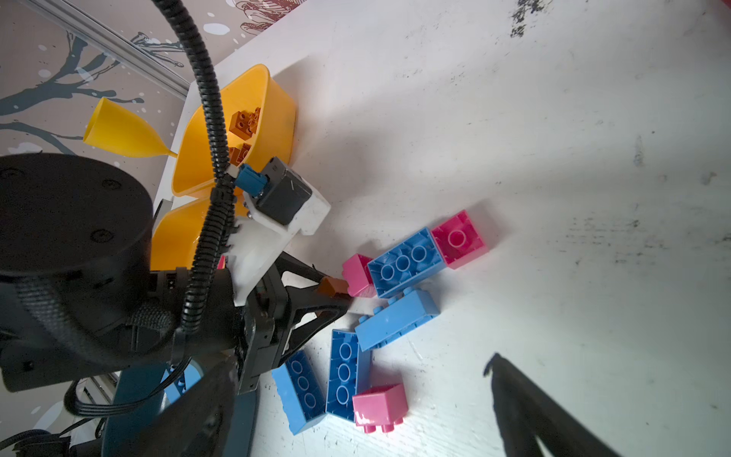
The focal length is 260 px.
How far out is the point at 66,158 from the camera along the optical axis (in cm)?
11.4

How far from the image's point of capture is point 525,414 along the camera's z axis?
0.08 m

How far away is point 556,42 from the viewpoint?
0.707 ft

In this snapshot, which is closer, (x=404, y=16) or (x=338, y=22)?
(x=404, y=16)

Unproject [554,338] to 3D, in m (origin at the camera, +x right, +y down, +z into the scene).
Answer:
(0.127, 0.070, 0.170)

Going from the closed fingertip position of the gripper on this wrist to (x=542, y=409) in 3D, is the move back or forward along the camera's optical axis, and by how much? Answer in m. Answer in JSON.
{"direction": "back", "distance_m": 0.026}

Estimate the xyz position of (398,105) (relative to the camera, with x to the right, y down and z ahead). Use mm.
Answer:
(40, -128, 294)

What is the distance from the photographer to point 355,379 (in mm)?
226

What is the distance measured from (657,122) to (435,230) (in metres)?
0.16

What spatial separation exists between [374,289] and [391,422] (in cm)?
9.3

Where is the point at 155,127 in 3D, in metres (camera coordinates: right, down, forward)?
(-0.588, -0.260, 0.724)

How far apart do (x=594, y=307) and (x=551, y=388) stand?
0.06 m

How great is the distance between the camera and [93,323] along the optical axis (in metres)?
0.12

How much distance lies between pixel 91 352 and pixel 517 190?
28.0 cm

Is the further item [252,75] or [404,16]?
[252,75]

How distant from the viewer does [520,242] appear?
194 millimetres

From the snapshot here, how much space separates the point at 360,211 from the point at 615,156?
210mm

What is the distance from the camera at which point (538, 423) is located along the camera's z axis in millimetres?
70

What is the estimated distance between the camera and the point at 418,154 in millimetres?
262

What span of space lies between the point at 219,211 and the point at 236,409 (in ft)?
0.77

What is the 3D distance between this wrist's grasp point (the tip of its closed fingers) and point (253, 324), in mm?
103

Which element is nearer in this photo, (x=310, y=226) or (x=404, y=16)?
(x=310, y=226)

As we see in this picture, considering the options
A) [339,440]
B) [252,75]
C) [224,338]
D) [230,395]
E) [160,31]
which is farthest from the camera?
[160,31]

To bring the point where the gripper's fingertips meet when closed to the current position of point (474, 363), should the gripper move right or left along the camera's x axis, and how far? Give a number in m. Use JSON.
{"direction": "right", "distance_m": 0.082}

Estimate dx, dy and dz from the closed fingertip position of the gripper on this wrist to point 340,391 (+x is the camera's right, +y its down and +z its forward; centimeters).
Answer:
(-2.0, 8.4, 12.9)

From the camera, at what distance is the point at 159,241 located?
1.419 feet

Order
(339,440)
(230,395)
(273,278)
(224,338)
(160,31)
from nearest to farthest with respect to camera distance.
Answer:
(230,395)
(224,338)
(273,278)
(339,440)
(160,31)
